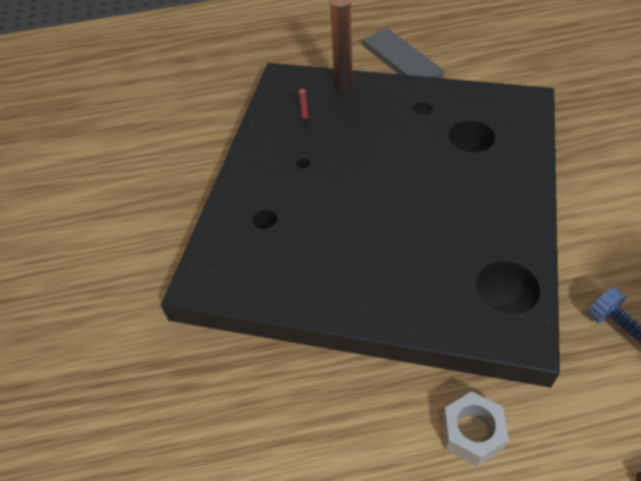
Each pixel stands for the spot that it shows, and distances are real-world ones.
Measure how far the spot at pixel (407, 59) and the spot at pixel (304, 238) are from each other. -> 19 centimeters.
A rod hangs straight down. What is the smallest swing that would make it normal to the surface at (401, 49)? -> 0°.
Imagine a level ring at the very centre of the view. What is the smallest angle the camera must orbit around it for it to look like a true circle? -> 37°.
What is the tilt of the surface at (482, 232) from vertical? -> 90°.
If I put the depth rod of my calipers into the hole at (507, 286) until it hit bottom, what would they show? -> 1 centimeter.
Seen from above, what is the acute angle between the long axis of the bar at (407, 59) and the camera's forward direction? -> 29°.
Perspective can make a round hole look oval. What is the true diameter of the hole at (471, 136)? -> 3 centimeters.
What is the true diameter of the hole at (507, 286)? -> 3 centimeters.
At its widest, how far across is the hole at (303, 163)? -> 1 centimeter.
